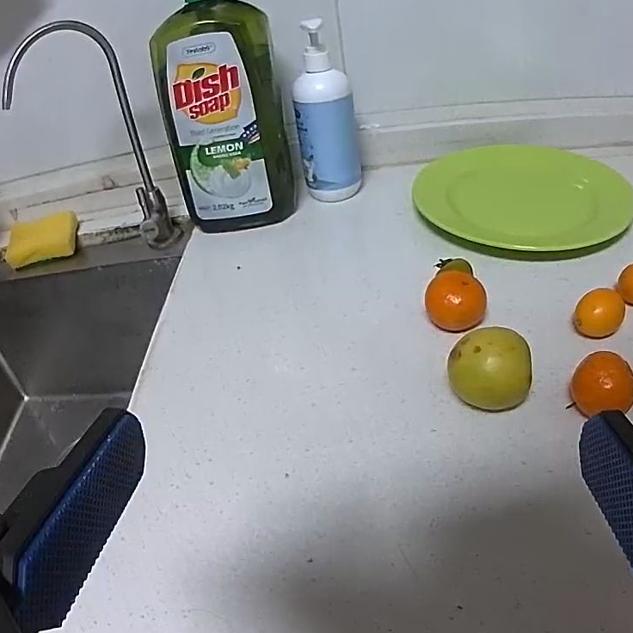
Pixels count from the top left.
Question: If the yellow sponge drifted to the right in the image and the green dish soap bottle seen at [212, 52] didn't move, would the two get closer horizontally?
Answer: yes

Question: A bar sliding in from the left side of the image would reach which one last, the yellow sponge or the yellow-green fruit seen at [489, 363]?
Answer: the yellow-green fruit

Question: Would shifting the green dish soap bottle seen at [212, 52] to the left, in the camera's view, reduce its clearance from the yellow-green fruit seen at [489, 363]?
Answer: no

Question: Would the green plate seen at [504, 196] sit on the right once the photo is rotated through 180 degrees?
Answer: no

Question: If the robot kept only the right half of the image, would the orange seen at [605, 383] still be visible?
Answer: yes

